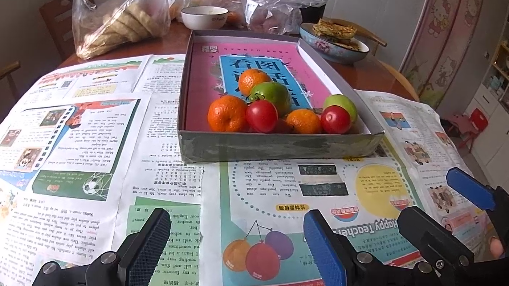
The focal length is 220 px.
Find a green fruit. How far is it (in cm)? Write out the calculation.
Location: (275, 92)
Opposite edges: (253, 86), (290, 105)
Span in pixels = sqrt((290 - 253)^2 + (105 - 86)^2) = 42 px
Real span ≈ 4.5 cm
Distance from the camera = focal length * real span / span in pixels = 220 * 4.5 / 42 = 23.6 cm
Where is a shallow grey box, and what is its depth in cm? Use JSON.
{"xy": [198, 146], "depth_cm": 19.6}
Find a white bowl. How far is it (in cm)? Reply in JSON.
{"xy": [196, 17], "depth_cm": 42.5}
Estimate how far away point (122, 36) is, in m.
0.388
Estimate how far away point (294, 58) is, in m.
0.398
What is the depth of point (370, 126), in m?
0.244
